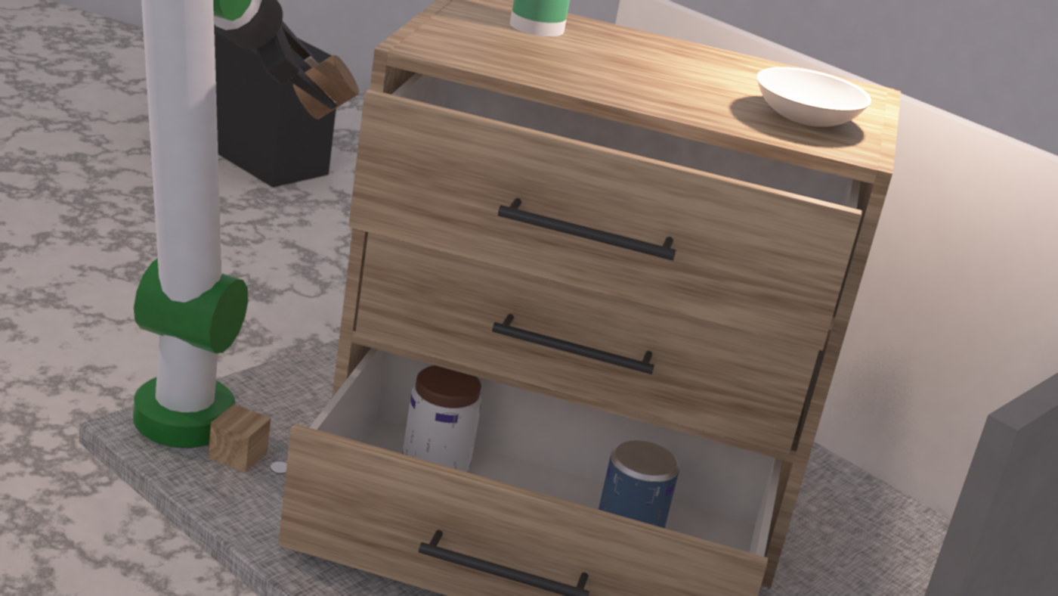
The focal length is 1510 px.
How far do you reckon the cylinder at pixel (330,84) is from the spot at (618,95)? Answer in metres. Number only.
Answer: 0.47
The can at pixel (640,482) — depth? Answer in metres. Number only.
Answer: 1.56
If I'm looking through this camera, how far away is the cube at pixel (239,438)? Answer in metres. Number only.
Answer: 1.65
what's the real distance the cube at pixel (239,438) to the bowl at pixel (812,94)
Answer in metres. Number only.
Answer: 0.72
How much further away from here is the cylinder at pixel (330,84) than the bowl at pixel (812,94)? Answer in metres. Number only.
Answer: 0.26
